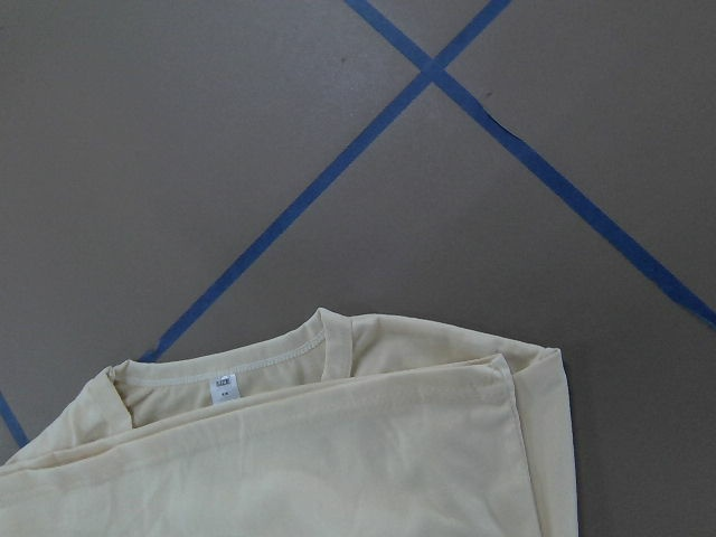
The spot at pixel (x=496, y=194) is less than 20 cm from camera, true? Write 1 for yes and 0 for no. 0
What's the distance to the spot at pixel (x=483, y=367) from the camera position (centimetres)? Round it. It's roughly 29 cm from the lens.
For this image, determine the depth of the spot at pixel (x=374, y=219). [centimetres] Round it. I'd estimate 32 cm.
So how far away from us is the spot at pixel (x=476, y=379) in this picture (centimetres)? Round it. 29 cm, roughly.
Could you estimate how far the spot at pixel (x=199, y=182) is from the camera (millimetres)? Roughly 362 mm.
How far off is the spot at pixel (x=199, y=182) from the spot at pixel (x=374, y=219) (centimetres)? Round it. approx 13 cm
